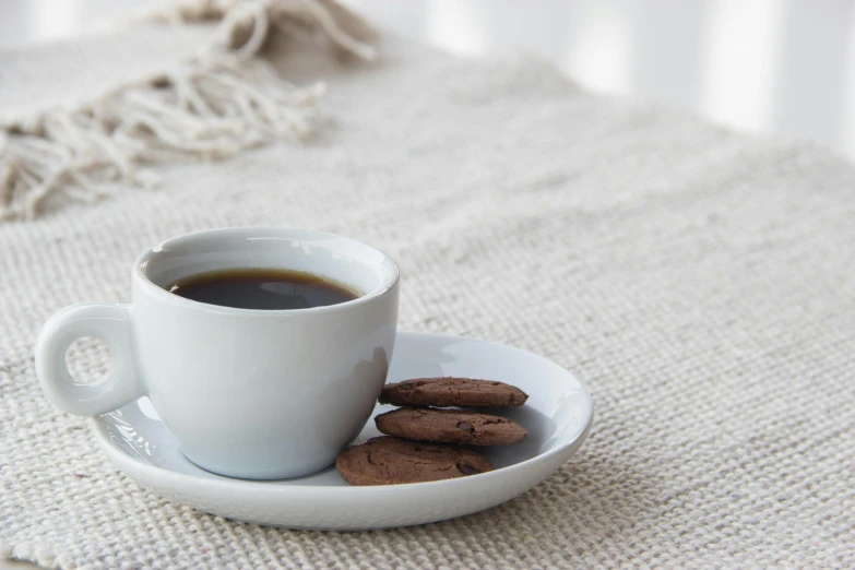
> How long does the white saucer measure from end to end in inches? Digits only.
5.3
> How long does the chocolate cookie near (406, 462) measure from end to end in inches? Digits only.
1.8
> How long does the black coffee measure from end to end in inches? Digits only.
2.4
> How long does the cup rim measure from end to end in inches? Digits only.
3.2
